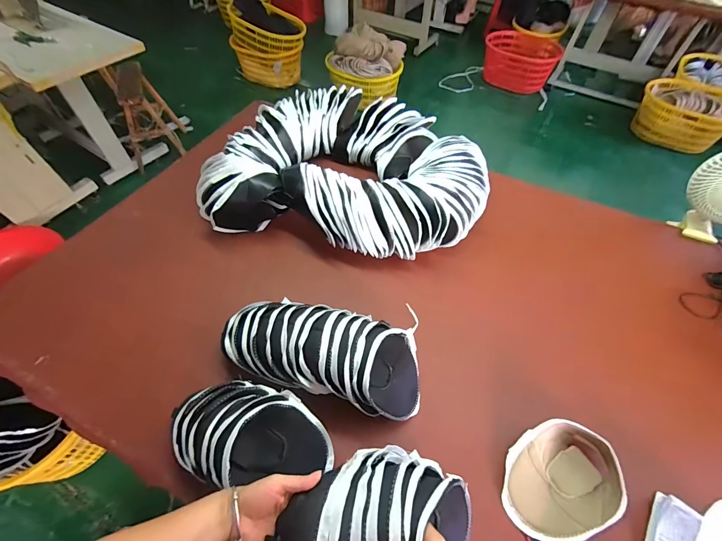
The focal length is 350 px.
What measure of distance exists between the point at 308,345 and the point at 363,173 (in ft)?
2.387

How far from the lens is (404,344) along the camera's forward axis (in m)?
0.728

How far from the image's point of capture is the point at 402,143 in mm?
1030

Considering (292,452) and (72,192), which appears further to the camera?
(72,192)

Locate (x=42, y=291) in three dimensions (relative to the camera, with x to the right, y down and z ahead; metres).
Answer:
(-0.766, 0.050, 0.835)

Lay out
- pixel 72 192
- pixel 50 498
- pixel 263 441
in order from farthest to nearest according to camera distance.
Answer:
pixel 72 192 > pixel 50 498 > pixel 263 441

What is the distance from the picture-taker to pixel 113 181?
1806 millimetres

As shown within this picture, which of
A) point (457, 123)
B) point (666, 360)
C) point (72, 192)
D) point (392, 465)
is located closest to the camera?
point (392, 465)

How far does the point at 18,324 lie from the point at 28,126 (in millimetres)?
1720

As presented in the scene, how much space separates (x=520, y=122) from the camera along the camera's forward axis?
8.232 feet

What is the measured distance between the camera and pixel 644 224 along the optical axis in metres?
1.046

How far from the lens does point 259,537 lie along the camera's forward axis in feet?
1.505

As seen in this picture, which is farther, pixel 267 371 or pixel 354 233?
pixel 354 233

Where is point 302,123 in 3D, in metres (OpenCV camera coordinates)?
(-0.181, -0.449, 1.061)

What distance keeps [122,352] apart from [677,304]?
1.376 meters

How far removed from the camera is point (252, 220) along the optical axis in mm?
942

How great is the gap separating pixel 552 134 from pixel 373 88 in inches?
49.88

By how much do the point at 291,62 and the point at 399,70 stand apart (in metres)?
0.721

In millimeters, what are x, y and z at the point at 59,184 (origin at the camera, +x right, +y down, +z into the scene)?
(-1389, -395, 1598)

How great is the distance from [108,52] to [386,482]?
6.236ft

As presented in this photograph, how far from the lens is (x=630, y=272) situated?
93.7cm

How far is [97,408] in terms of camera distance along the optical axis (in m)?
0.724

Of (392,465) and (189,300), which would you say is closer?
(392,465)
